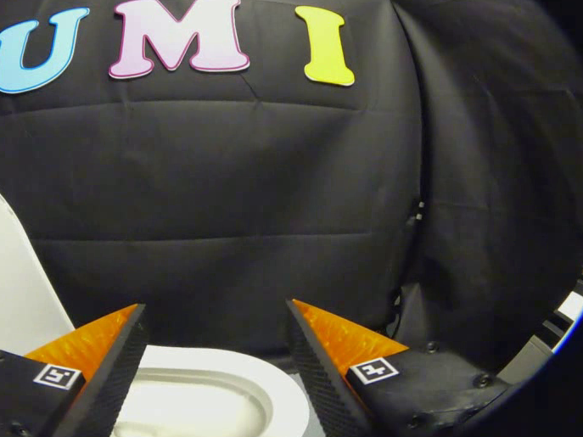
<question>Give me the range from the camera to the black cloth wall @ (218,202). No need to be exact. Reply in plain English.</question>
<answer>From the lens, the black cloth wall @ (218,202) is about 64 centimetres away.</answer>
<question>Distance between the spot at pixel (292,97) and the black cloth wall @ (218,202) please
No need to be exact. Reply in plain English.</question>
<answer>The straight-line distance between the spot at pixel (292,97) and the black cloth wall @ (218,202) is 36 centimetres.</answer>
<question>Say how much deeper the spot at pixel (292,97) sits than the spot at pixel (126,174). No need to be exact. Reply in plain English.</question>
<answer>With the spot at pixel (126,174) set to zero depth, the spot at pixel (292,97) sits at 11 centimetres.</answer>
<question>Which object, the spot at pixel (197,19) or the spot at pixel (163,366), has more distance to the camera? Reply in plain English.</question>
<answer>Ranking the spot at pixel (197,19) and the spot at pixel (163,366) by depth, the farther comes out as the spot at pixel (197,19).</answer>
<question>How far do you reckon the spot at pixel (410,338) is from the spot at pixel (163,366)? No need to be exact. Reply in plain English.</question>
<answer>Going straight from the spot at pixel (410,338) to the spot at pixel (163,366) covers 86 centimetres.</answer>
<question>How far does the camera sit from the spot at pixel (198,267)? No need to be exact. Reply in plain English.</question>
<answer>The range from the camera to the spot at pixel (198,267) is 65 centimetres.</answer>
